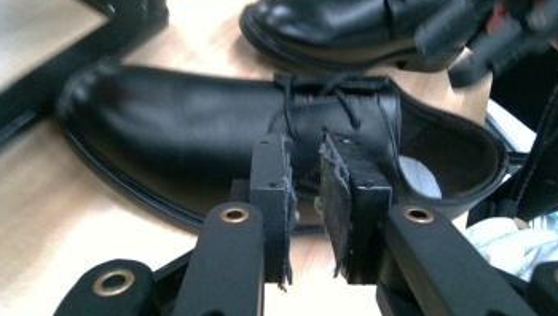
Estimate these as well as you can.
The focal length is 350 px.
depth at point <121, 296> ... 5.4 centimetres
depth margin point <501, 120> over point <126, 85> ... 134.3 centimetres
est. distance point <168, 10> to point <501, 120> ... 164.6 centimetres
